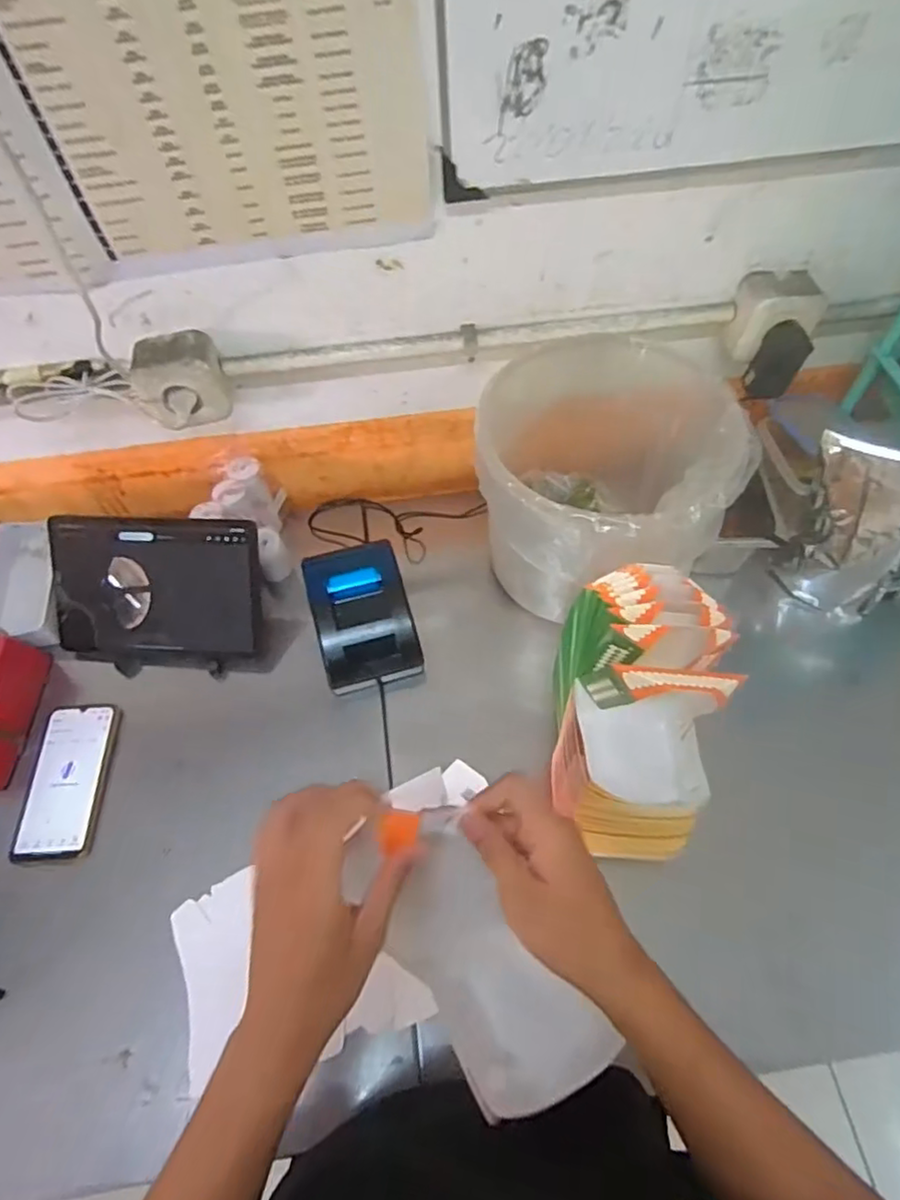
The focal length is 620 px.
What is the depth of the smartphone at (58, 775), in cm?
69.6
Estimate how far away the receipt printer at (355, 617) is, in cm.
74.0
